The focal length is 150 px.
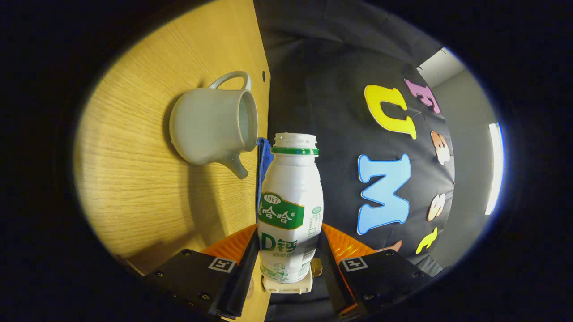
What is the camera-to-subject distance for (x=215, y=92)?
0.222ft

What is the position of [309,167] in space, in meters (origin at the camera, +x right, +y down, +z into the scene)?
(0.015, 0.002, 0.098)

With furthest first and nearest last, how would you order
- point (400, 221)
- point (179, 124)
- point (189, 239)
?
1. point (400, 221)
2. point (189, 239)
3. point (179, 124)

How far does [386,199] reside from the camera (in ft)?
1.31

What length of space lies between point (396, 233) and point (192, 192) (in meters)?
0.68

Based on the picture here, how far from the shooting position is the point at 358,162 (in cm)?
41.9

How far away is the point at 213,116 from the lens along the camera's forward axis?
66 mm

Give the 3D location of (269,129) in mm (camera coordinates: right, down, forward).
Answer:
(-61, -139, 478)

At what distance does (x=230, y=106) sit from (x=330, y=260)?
12.7cm

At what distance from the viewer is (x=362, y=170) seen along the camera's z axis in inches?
16.33

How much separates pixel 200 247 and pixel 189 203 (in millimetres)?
53

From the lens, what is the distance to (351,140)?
0.43 meters

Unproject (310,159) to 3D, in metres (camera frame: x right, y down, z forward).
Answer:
(0.016, -0.004, 0.098)

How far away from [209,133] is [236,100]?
0.97 inches

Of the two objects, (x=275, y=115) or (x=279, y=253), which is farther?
(x=275, y=115)

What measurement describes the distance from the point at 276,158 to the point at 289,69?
23.55 inches

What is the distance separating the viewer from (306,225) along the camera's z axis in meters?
0.10

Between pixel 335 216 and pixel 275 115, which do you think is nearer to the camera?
pixel 335 216

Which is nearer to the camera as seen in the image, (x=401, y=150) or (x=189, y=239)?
(x=189, y=239)

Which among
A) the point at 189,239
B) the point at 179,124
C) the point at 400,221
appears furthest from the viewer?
the point at 400,221

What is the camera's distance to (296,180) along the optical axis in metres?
0.09

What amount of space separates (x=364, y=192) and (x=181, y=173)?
1.538 ft

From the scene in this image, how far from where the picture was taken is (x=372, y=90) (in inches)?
17.52
